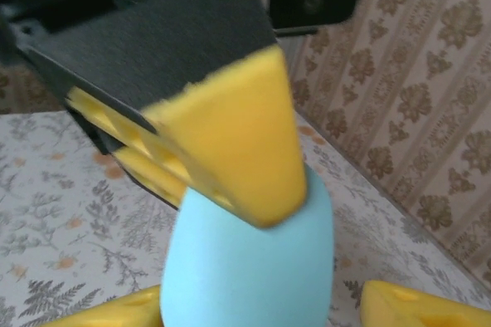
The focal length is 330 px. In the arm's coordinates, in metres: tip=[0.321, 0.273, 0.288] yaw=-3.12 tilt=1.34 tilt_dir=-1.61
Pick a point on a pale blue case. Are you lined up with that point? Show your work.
Pale blue case: at (245, 291)
Spot straight below the gripper: (271, 298)
Gap right in the picture: about -0.011 m
Gap up in the picture: about -0.011 m (measured parallel to the ground, though from here the point appears above the landing spot)
Picture right, in the arm's axes = (cos(yaw), sin(yaw)) = (cos(-3.12), sin(-3.12)) = (-1.000, -0.022)
Picture up, in the arm's axes = (-sin(yaw), cos(yaw)) = (0.022, -1.000)
Move = gap right * picture right + gap up * picture up = -0.011 * (-1.000, -0.022) + (-0.011) * (0.022, -1.000) = (0.011, 0.011) m
Goal = tip + move = (0.321, 0.273) + (0.011, 0.011) = (0.332, 0.284) m
Length of the move = sqrt(0.011^2 + 0.011^2) = 0.016 m
Lined up (within 0.02 m)? 0.016 < 0.02, so yes
